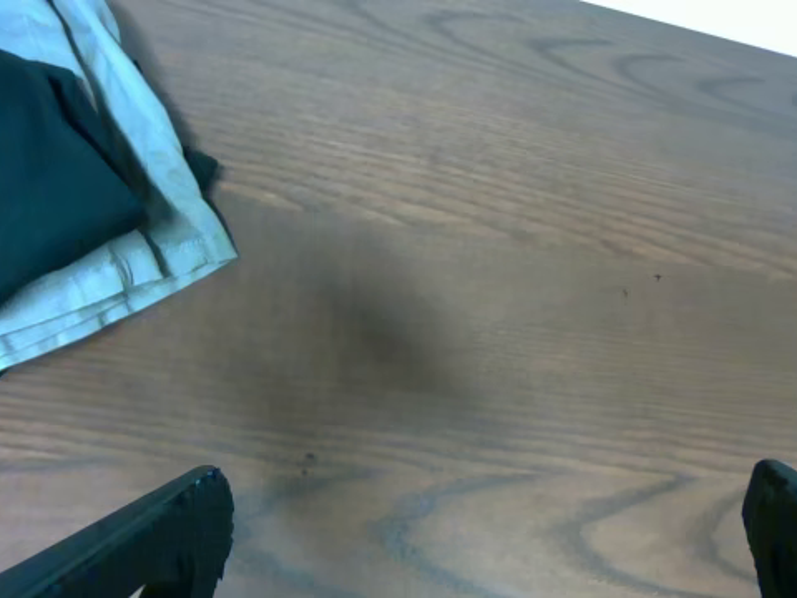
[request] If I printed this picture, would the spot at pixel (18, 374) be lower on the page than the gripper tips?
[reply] No.
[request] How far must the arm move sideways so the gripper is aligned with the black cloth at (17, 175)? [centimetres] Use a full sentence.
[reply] Measured sideways from the fingers, the position of the black cloth at (17, 175) is 20.8cm left.
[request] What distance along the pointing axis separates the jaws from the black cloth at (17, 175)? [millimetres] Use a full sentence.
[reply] The forward distance from the fingertips along the approach axis to the black cloth at (17, 175) is 170mm.
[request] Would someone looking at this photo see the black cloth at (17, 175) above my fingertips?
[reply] Yes.
